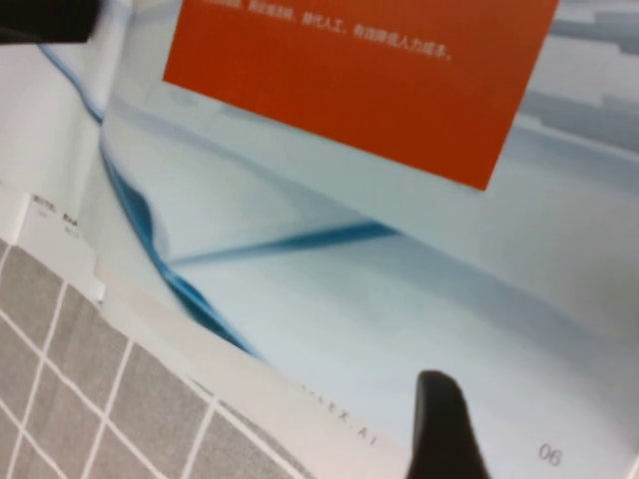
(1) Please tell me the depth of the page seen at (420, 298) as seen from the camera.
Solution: About 0.156 meters
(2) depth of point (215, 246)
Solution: About 0.194 meters
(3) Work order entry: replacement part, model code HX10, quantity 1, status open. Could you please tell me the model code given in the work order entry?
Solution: The model code is HX10.
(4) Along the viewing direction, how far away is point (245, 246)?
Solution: About 0.187 meters
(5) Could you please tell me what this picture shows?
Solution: It shows a close-up of printed paper, with a red-orange panel of white Chinese text on a pale blue and white background, lying over a grey surface with a grid of white lines.
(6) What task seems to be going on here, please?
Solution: A gripper seems to be positioned over some printed pages, perhaps to handle them, though the exact task isn't clear.
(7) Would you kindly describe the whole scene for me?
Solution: Printed paper in pale blue and white, with a red-orange block carrying white Chinese text, fills most of the view. A grey surface marked with white grid lines shows at the lower left. Blurry dark shapes, likely the gripper's fingers, reach in at the upper left and the bottom.
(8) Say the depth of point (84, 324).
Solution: About 0.253 meters
